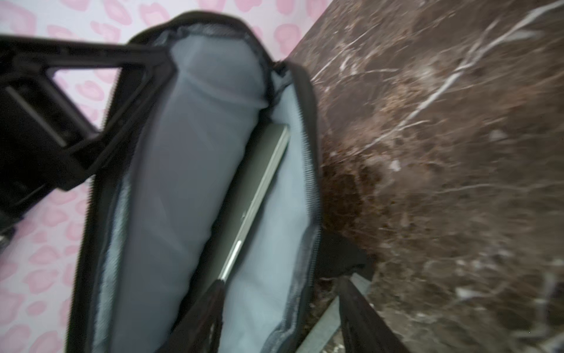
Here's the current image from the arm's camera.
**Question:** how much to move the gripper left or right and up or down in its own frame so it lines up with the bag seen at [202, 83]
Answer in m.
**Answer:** 0.054 metres to the left; 0.081 metres up

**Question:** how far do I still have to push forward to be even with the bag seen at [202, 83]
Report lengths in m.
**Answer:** 0.085 metres

